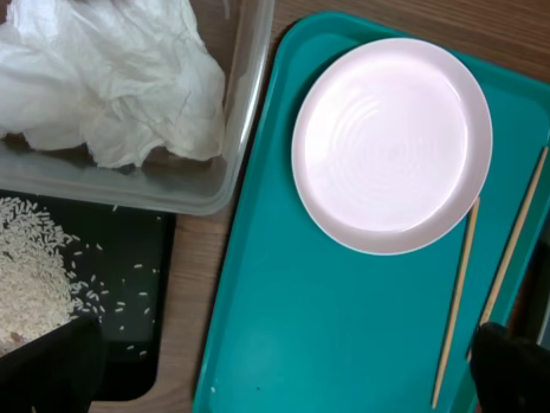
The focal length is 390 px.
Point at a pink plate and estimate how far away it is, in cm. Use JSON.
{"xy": [392, 144], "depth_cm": 34.6}
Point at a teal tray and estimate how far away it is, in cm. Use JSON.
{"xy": [329, 324], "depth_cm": 37.9}
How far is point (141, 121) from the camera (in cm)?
29.4
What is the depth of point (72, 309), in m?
0.327
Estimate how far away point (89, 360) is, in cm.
8.8
